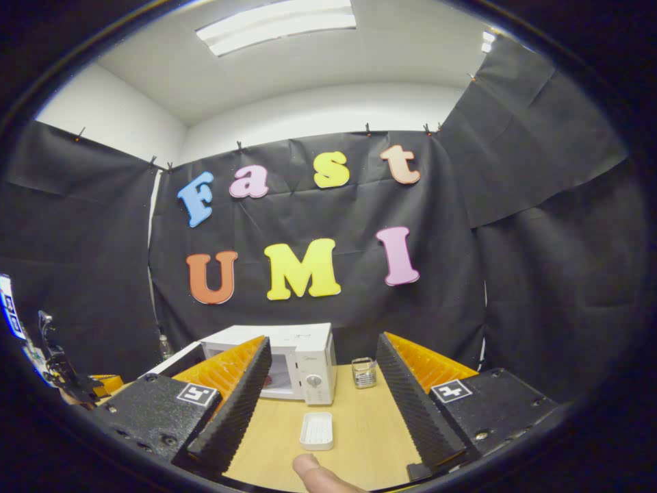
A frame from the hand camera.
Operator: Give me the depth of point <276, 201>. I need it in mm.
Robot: Approx. 1110 millimeters.
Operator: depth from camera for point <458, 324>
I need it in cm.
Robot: Approx. 89.2 centimeters.
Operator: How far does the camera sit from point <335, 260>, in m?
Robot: Approx. 1.028 meters.
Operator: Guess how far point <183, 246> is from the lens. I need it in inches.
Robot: Approx. 40.4 inches.
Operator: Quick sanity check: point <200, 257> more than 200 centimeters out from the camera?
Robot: No.
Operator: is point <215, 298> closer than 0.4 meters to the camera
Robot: No.
